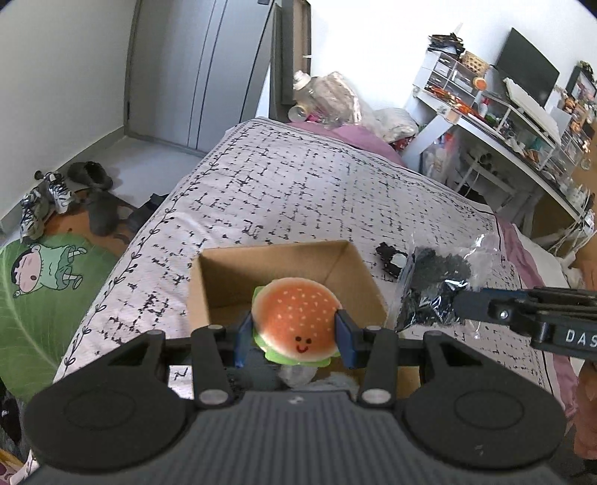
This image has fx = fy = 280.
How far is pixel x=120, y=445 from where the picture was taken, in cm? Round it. ~4 cm
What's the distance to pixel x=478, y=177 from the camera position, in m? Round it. ~1.10 m
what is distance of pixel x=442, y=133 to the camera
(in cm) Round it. ~70 cm
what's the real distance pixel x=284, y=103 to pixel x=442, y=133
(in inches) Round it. ~20 in
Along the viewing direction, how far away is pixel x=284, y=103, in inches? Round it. ~31 in
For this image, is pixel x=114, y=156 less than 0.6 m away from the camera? nope
